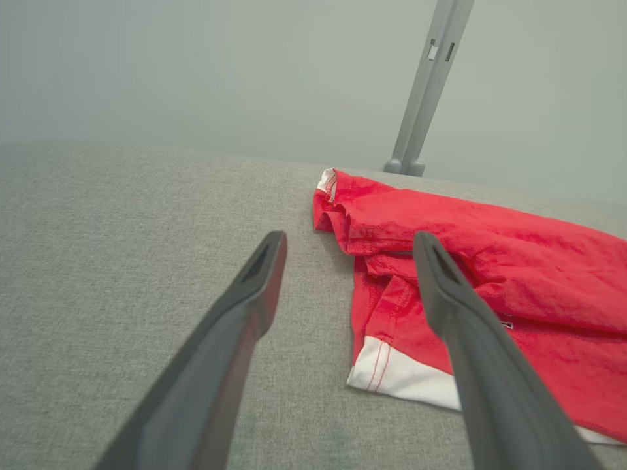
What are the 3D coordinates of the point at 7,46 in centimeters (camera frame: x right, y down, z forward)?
(-52.4, -32.2, 53.8)

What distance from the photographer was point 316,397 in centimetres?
17.1

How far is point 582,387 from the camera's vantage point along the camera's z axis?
0.594 feet

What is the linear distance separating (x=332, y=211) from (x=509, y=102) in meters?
0.626

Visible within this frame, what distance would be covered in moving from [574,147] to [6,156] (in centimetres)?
103.9

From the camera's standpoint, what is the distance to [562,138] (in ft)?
2.309

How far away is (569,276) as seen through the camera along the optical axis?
20.6 centimetres

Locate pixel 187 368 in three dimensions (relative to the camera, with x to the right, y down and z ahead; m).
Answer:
(-0.025, 0.027, 0.066)

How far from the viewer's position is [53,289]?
0.203 m

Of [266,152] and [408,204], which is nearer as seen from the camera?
[408,204]

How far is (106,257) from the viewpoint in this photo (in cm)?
22.6

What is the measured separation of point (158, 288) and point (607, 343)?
0.302m

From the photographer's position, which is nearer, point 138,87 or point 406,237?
point 406,237

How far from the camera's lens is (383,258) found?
8.99 inches

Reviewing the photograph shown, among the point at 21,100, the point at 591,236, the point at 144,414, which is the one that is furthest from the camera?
the point at 21,100

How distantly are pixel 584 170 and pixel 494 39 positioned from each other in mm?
461

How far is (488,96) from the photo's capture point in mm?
641

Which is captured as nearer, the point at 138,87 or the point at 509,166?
the point at 138,87

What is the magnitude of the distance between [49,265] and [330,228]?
0.655ft

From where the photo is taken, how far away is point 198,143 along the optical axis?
0.670 m

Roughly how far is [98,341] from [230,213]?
0.438ft

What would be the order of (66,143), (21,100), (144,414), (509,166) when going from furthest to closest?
(509,166), (21,100), (66,143), (144,414)

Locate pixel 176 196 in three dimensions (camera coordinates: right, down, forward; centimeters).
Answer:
(-12.0, -3.4, 28.8)
